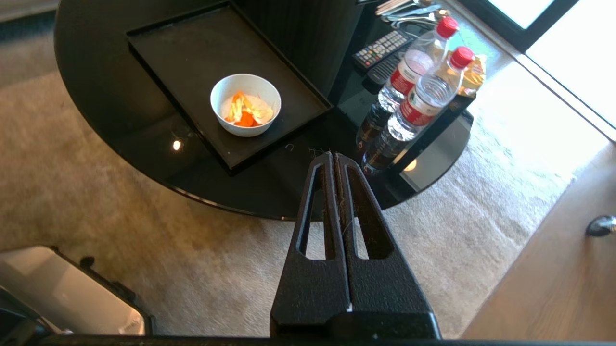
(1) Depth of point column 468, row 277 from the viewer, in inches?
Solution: I'd estimate 40.0 inches.
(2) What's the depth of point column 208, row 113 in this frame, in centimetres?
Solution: About 56.0 centimetres from the camera.
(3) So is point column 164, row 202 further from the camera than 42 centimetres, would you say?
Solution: Yes
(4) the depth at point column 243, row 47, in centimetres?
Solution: It's about 65.0 centimetres away.
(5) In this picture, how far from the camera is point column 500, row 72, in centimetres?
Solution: 151.9 centimetres.
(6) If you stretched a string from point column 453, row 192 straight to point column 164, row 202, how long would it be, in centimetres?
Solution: Roughly 99.0 centimetres in a straight line.
